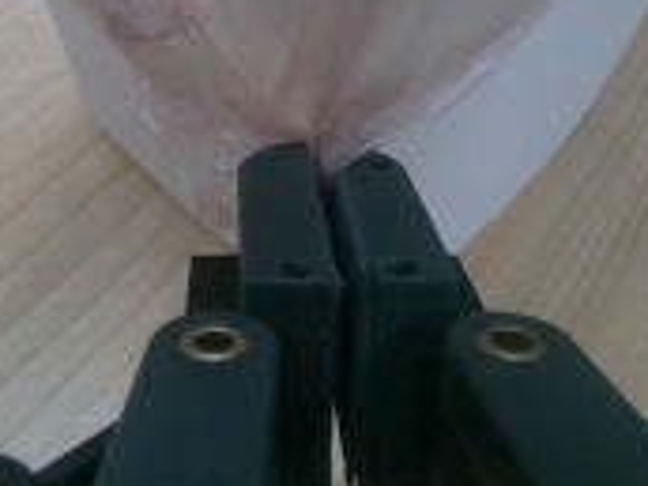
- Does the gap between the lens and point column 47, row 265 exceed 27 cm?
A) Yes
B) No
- B
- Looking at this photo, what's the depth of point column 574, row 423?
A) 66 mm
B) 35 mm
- A
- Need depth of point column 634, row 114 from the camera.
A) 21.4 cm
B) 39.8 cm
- A
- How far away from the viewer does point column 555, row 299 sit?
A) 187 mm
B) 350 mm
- A
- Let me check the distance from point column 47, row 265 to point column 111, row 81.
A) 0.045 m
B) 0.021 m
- A
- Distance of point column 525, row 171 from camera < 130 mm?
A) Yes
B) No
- B
